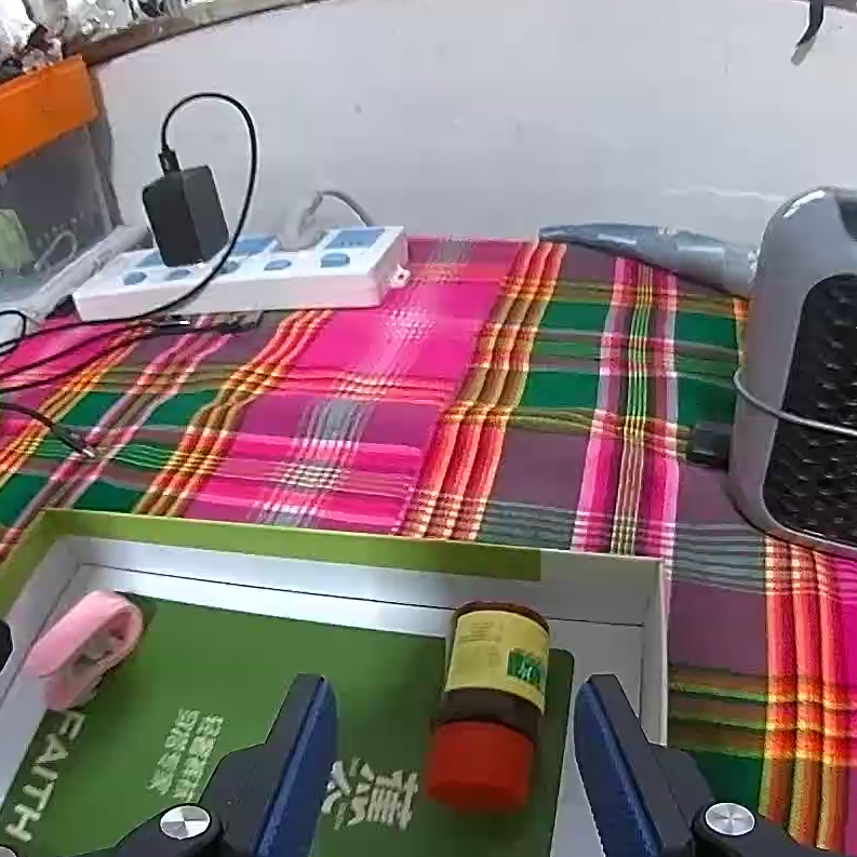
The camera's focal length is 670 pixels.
Operator: Sweeping across the picture rightward, which of the brown bottle seen at (492,698) or the pink block seen at (88,645) gets touched last? Return JSON.
Robot: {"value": "the brown bottle"}
Operator: Sweeping the brown bottle seen at (492,698) away from the pink block seen at (88,645) means moving it which way in the image, right or left? Return JSON.
Robot: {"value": "right"}
